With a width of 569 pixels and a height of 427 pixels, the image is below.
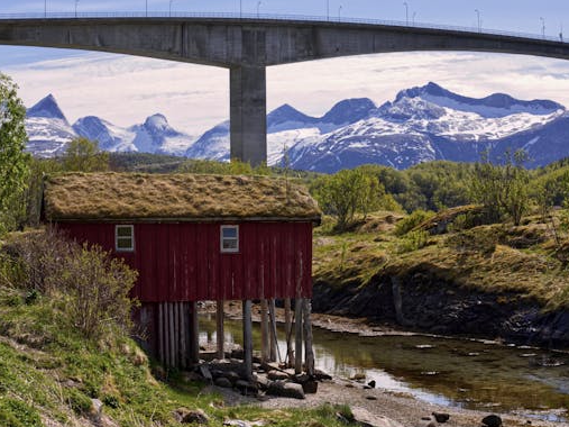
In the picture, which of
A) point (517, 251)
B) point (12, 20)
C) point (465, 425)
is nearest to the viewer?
point (465, 425)

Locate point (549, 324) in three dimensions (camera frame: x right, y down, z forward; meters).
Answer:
(13.20, 5.51, 45.18)

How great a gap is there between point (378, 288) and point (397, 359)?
14.2 meters

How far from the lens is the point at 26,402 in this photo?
18.2 metres

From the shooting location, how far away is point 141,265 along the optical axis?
32.0 metres

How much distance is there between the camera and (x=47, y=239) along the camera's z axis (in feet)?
97.0

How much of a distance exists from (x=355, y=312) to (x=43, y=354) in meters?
34.4

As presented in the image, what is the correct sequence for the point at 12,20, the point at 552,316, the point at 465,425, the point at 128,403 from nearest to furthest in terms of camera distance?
the point at 128,403
the point at 465,425
the point at 552,316
the point at 12,20

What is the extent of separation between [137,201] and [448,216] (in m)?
39.0

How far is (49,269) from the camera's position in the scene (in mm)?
28242

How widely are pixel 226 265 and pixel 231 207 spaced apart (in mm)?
2119

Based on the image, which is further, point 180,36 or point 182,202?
point 180,36

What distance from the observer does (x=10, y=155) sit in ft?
92.1

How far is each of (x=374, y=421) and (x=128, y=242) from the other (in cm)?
1132

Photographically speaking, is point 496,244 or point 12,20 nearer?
point 496,244

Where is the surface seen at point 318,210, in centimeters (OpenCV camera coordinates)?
(124, -10, 3339)

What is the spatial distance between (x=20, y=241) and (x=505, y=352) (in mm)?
23736

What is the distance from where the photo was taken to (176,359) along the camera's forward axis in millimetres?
32230

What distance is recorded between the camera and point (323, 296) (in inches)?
2349

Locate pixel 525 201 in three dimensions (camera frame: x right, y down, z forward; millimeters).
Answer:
(16141, -788, 60631)

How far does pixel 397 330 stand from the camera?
5075 cm

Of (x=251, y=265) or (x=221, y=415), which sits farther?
(x=251, y=265)

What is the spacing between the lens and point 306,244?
33385mm
